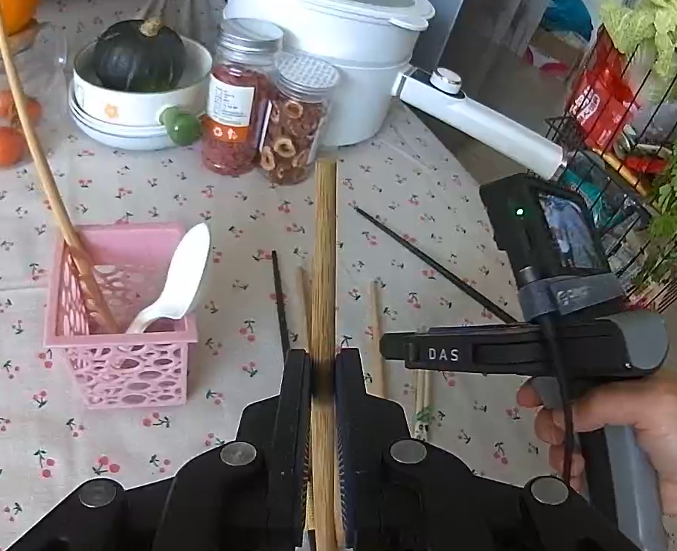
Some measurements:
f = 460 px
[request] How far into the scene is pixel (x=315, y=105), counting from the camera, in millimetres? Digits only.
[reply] 392
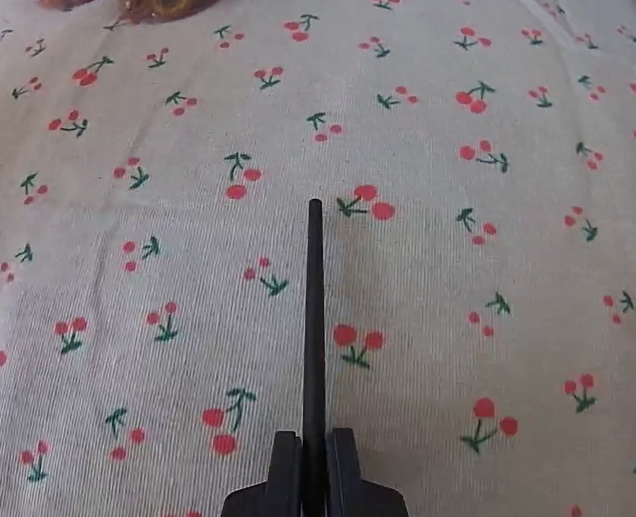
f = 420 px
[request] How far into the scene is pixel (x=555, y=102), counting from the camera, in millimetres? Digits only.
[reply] 180
